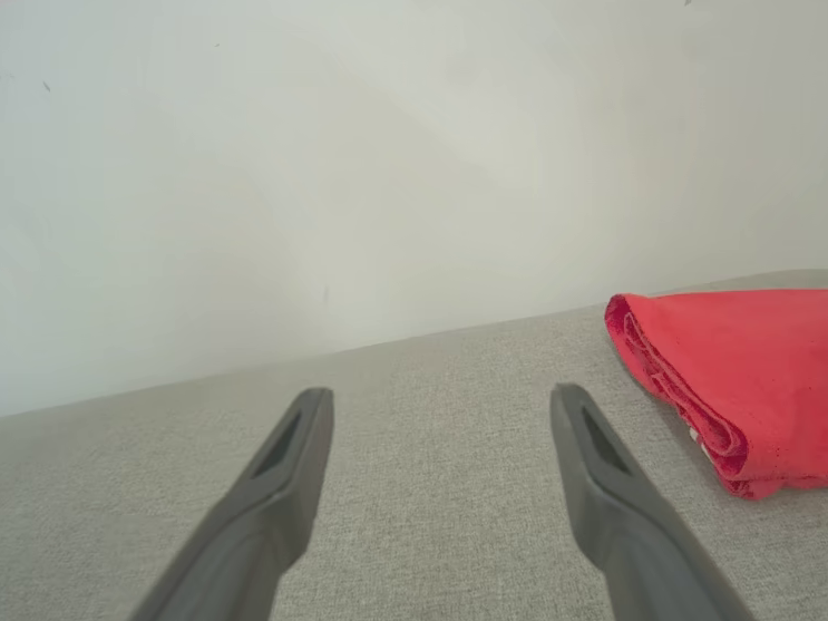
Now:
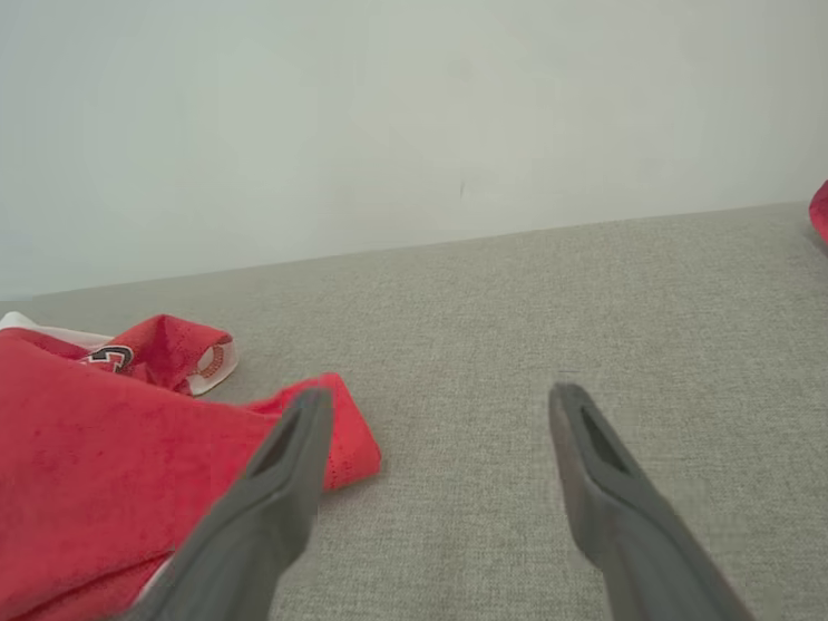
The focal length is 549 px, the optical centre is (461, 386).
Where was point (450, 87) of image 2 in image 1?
[300, 212]
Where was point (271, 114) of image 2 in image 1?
[125, 243]
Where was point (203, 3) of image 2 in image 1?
[47, 145]
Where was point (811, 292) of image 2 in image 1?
[601, 401]
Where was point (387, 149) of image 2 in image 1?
[245, 270]
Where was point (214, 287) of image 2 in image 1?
[58, 427]
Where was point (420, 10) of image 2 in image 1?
[263, 146]
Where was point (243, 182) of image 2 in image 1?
[102, 307]
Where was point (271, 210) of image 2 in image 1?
[133, 332]
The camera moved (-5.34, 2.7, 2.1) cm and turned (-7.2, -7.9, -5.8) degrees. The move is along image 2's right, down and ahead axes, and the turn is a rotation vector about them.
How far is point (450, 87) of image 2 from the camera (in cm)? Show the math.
Same point in image 1: (300, 212)
Lens distortion: small
Corrected for the turn = (300, 212) rotated by (7.2, 7.9, 5.8) degrees = (396, 127)
Disparity in x = 396 - 450 = -54 px
Pixels from centre = 396 - 461 = -65 px
Depth = (focal length · move right - pixels from centre · move ahead) / disparity = (549 · (-5.34) - (-65) · 2.1) / (-54) = (-2931.66 - (-136.5)) / (-54) = -2795.16 / (-54) = 51.8 cm
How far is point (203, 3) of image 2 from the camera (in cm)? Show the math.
Same point in image 1: (47, 145)
Lens distortion: too large to triangulate
Depth by eye ≈ 49.8 cm
